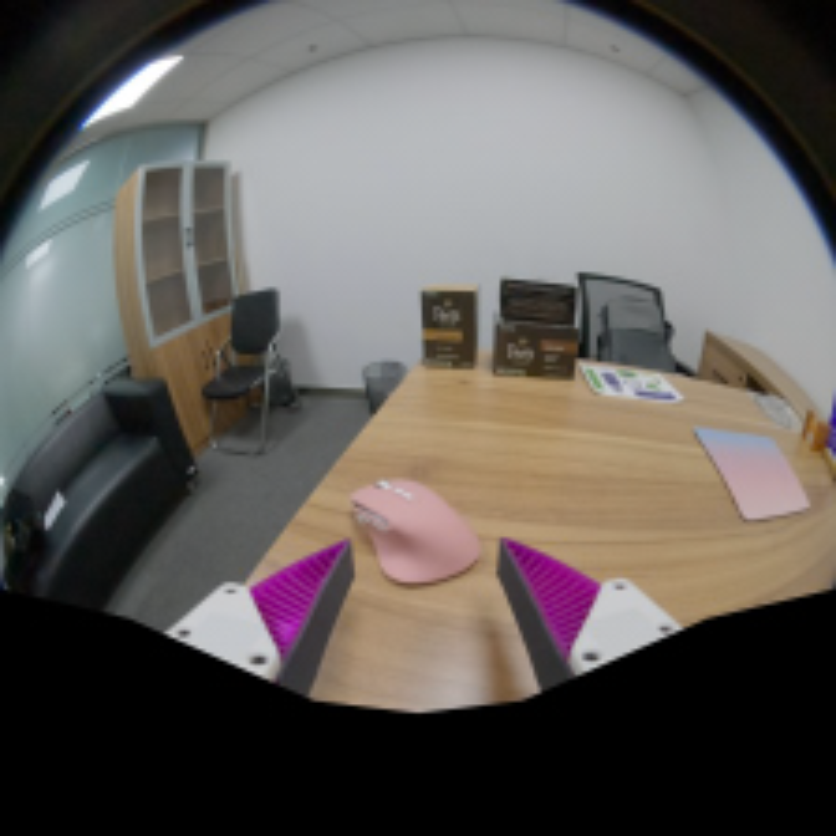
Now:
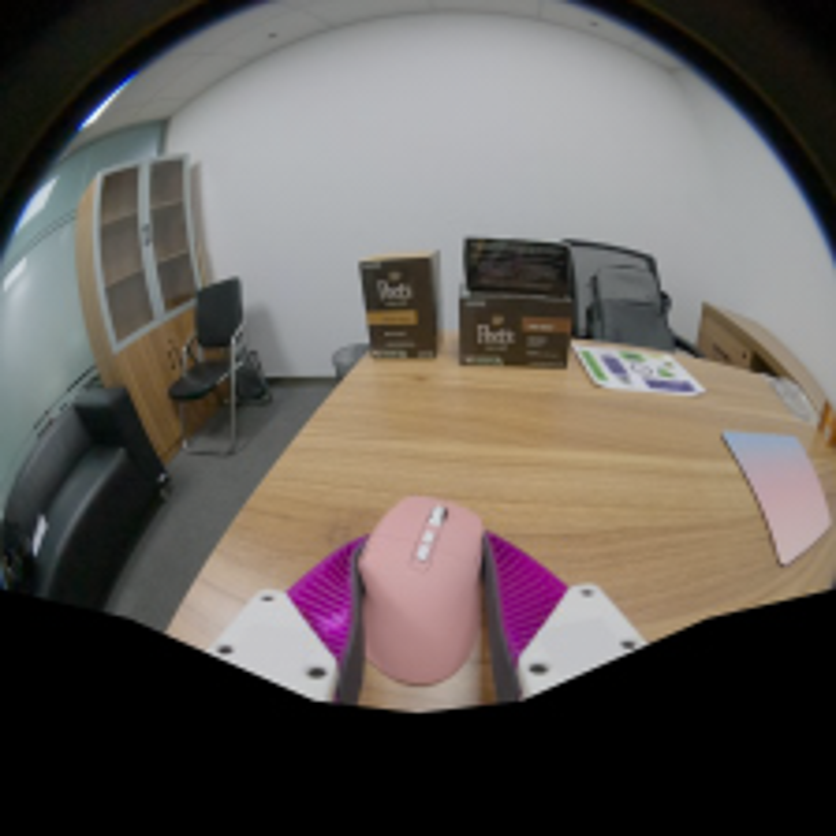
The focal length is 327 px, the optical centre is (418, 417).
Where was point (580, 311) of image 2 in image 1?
[591, 338]
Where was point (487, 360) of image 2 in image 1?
[513, 371]
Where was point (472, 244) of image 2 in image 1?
[506, 284]
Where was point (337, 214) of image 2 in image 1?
[374, 237]
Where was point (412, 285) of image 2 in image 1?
[460, 311]
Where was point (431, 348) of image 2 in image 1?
[470, 361]
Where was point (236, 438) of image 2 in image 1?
[266, 440]
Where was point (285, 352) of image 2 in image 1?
[316, 364]
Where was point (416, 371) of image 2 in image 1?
[460, 377]
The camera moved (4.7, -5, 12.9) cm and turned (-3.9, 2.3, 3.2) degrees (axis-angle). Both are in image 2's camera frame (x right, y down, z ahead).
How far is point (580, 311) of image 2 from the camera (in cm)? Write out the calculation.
Same point in image 1: (591, 338)
Lens distortion: too large to triangulate
Estimated depth ≈ 107.6 cm
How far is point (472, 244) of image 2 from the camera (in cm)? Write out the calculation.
Same point in image 1: (506, 284)
Lens distortion: too large to triangulate
Estimated depth ≈ 35.7 cm
